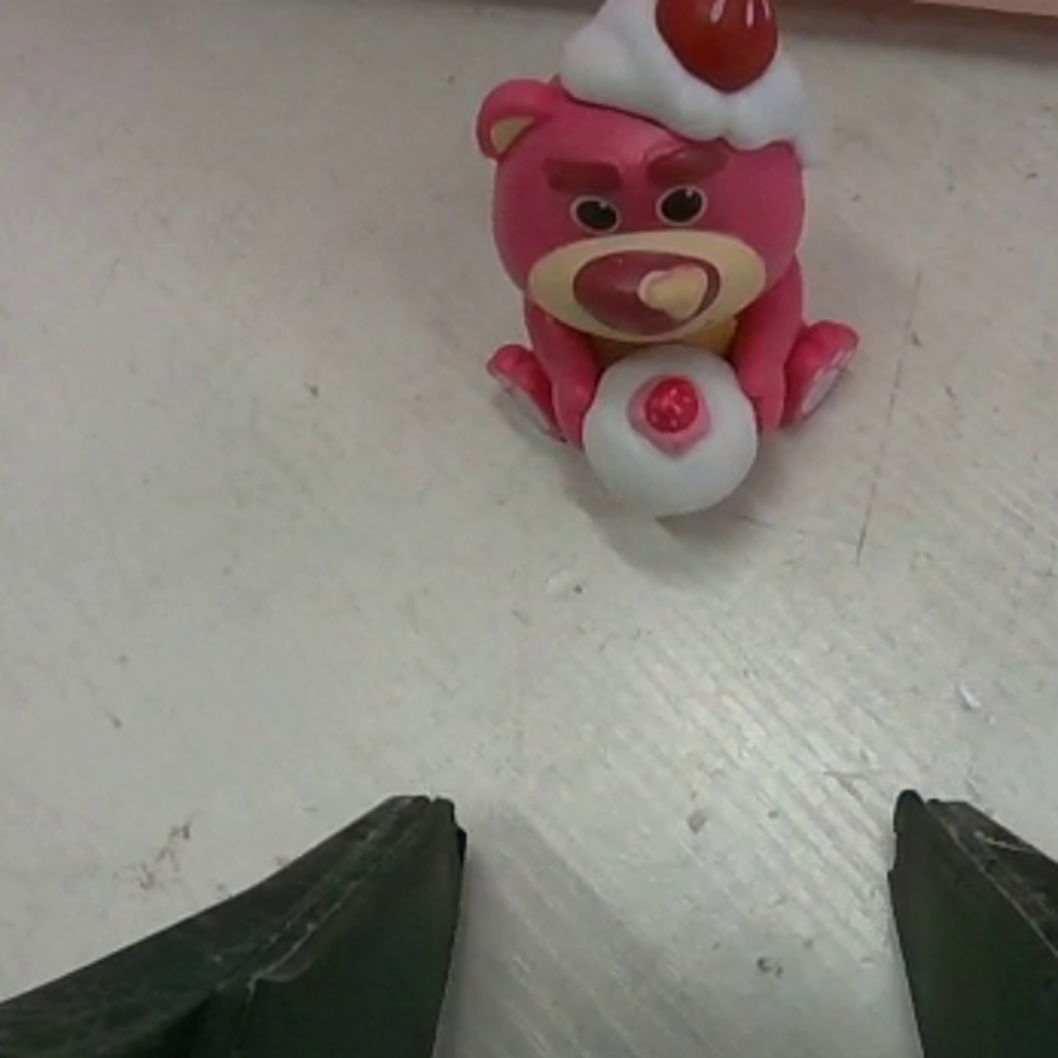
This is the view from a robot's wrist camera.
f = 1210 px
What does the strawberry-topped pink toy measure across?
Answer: 3.5 centimeters
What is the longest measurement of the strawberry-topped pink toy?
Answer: 5.8 centimeters
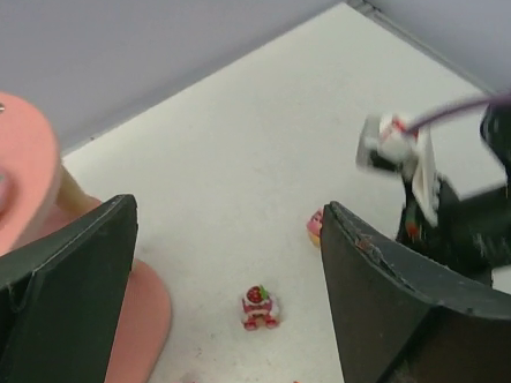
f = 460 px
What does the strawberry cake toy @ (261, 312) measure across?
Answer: 4.7 centimeters
